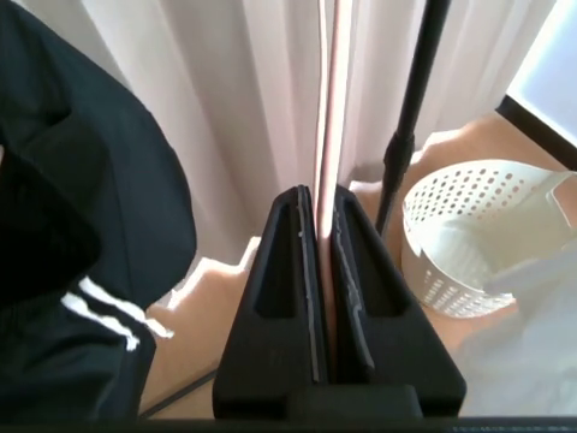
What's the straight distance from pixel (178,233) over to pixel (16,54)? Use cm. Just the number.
26.1
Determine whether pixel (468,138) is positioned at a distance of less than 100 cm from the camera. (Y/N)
N
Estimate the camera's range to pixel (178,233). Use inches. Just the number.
19.7
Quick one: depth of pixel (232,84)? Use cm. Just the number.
78.9
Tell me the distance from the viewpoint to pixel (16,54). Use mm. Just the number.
294
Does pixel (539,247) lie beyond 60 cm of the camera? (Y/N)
Y
